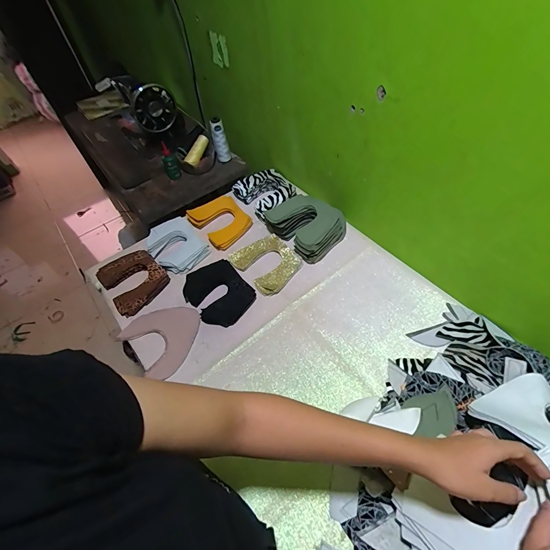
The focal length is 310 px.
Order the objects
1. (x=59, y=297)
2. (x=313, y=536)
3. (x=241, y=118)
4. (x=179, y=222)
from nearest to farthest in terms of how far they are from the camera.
(x=313, y=536)
(x=179, y=222)
(x=241, y=118)
(x=59, y=297)

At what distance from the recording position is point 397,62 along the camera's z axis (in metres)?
0.513

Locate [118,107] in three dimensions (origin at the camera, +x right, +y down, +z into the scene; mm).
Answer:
(-689, -740, 1386)

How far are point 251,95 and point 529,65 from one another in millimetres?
724

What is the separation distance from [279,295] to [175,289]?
0.247 metres

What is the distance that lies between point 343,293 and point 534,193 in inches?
14.79

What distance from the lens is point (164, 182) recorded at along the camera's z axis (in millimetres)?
1045

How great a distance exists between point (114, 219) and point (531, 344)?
228.1 cm

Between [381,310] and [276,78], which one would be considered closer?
[381,310]

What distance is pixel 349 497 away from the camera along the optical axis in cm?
48.8

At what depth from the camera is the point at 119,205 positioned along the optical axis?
232.5 cm

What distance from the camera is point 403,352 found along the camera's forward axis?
61.5 centimetres

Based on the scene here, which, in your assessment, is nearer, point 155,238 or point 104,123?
point 155,238

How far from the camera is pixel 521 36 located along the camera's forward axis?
381 mm

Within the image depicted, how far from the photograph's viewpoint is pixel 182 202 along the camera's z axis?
3.332 ft

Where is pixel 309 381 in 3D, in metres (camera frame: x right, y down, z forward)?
(0.066, 0.205, 0.605)

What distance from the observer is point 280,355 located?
636 millimetres

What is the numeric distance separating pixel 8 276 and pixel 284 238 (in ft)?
6.787

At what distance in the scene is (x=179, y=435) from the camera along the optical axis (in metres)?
0.264

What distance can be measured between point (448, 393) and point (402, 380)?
7.8 centimetres

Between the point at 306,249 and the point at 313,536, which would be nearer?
the point at 313,536

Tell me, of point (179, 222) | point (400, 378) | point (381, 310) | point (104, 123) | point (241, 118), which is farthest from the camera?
point (104, 123)

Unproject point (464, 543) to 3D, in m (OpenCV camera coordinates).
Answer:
(0.222, 0.314, 0.367)
